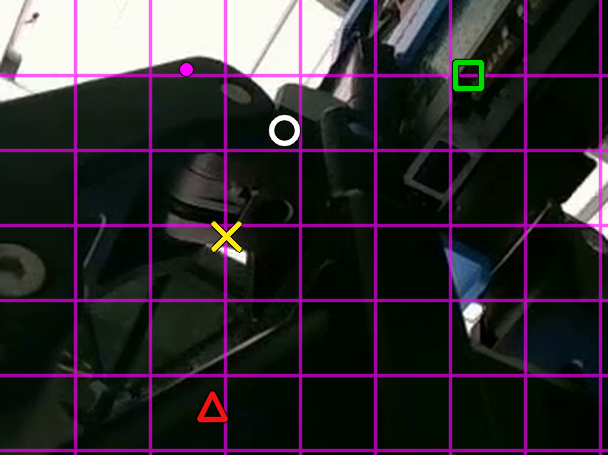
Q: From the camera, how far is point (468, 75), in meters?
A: 0.111
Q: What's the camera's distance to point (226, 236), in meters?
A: 0.110
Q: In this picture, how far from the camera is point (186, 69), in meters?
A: 0.109
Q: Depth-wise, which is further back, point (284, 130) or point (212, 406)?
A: point (284, 130)
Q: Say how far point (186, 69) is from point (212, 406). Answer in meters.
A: 0.055
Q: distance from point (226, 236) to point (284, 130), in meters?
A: 0.019
